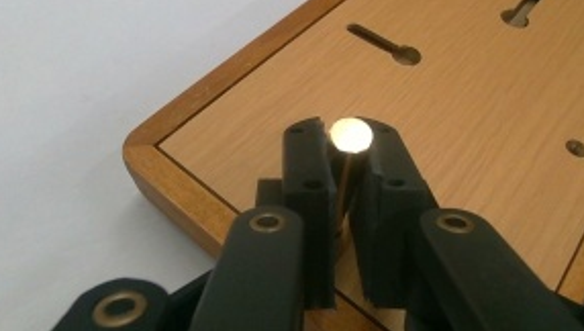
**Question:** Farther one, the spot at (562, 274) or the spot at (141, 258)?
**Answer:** the spot at (141, 258)

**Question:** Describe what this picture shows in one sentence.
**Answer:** A black robotic gripper holds a small shiny, round-headed metal piece above a wooden board with keyhole-shaped slots, which lies on a plain white surface.

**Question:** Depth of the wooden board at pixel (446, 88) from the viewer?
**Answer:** 14cm

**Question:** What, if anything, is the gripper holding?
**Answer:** It is holding a thin metal piece with a bright, round, gold-coloured head.

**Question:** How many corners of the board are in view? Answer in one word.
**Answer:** One

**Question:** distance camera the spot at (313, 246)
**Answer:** 8cm

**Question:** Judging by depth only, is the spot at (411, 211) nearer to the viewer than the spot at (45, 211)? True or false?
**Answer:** true

